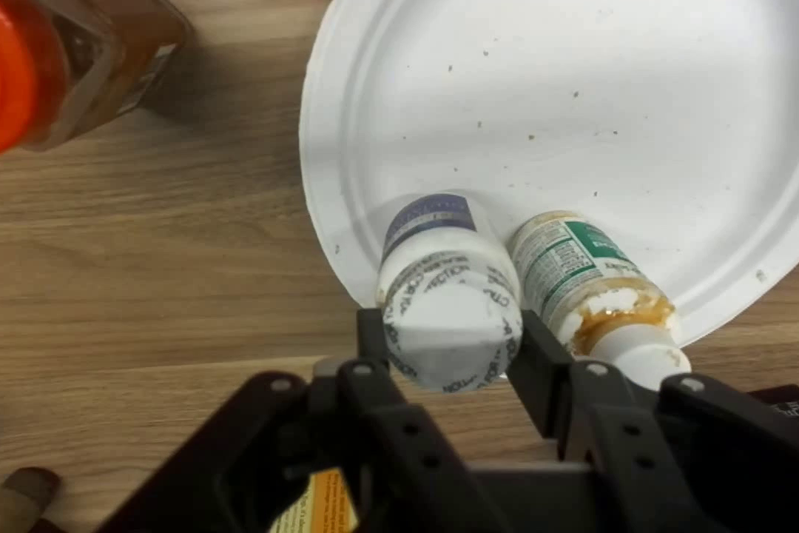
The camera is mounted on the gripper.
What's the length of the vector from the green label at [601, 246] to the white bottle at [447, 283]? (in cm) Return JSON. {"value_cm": 8.9}
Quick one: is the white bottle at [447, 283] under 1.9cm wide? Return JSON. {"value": false}
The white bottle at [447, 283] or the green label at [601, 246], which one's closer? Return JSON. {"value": "white bottle"}
